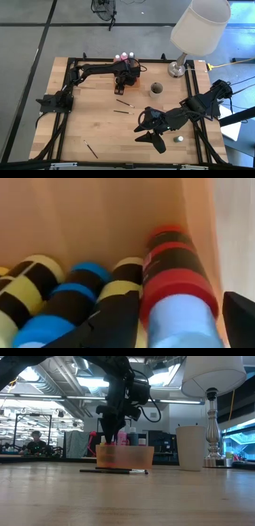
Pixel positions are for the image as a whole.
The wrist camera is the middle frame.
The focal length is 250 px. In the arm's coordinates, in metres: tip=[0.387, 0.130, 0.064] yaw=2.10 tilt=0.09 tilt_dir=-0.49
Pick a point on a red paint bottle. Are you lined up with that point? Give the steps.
Red paint bottle: pixel (175, 283)
Spot straight below the gripper: (180, 301)
Offset right in the image ≈ -0.003 m
Offset up in the image ≈ 0.015 m
Image right, in the arm's axes = (cos(yaw), sin(yaw)) = (cos(2.10), sin(2.10)) = (-0.505, 0.863)
Image up, in the arm's axes = (-sin(yaw), cos(yaw)) = (-0.863, -0.505)
Move = offset right × image right + offset up × image up = -0.003 × (-0.505, 0.863) + 0.015 × (-0.863, -0.505) = (-0.011, -0.010) m
Target = tip + move = (0.387, 0.130) + (-0.011, -0.010) = (0.376, 0.120) m
Distance to move = √((-0.011)² + (-0.010)²) = 0.015 m
Lined up (within 0.02 m)? 0.015 < 0.02, so yes
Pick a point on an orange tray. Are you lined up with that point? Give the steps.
Orange tray: pixel (63, 186)
Spot straight below the gripper: (180, 301)
Offset right in the image ≈ -0.076 m
Offset up in the image ≈ 0.042 m
Image right, in the arm's axes = (cos(yaw), sin(yaw)) = (cos(2.10), sin(2.10)) = (-0.505, 0.863)
Image up, in the arm's axes = (-sin(yaw), cos(yaw)) = (-0.863, -0.505)
Move = offset right × image right + offset up × image up = -0.076 × (-0.505, 0.863) + 0.042 × (-0.863, -0.505) = (0.002, -0.087) m
Target = tip + move = (0.387, 0.130) + (0.002, -0.087) = (0.389, 0.043) m
Distance to move = √(0.002² + (-0.087)²) = 0.087 m
Lined up (within 0.02 m)? 0.087 ≥ 0.02, so no
